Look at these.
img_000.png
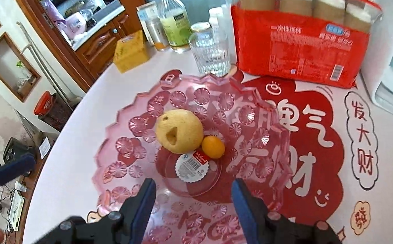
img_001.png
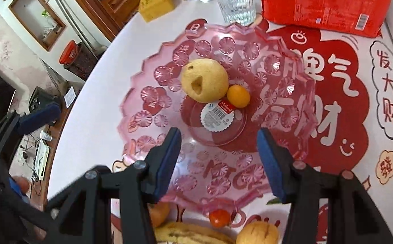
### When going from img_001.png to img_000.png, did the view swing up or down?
up

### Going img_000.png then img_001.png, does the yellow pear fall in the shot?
no

